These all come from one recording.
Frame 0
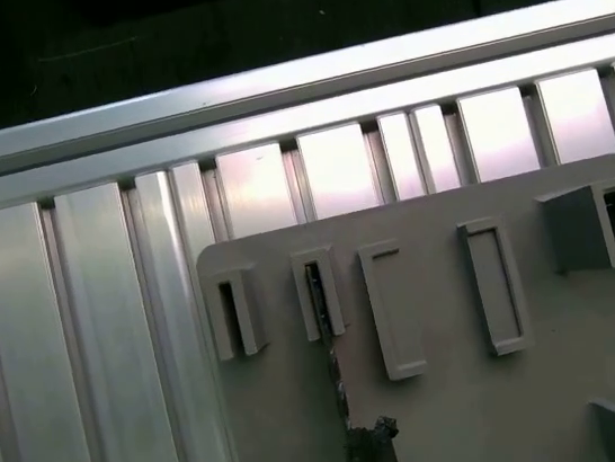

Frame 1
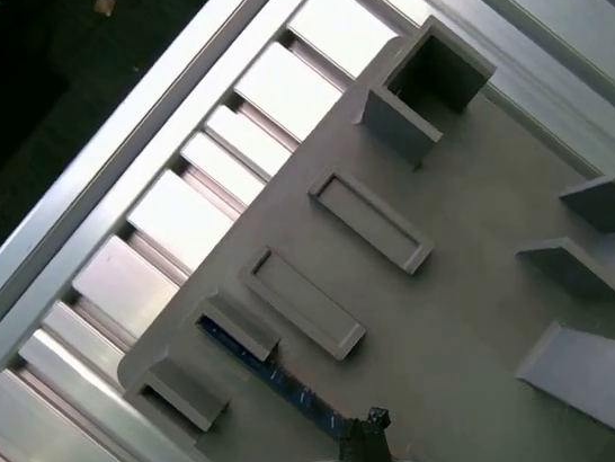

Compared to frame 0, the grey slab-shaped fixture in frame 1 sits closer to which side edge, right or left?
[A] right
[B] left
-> [B] left
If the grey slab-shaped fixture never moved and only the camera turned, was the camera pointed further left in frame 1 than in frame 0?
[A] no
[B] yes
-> [A] no
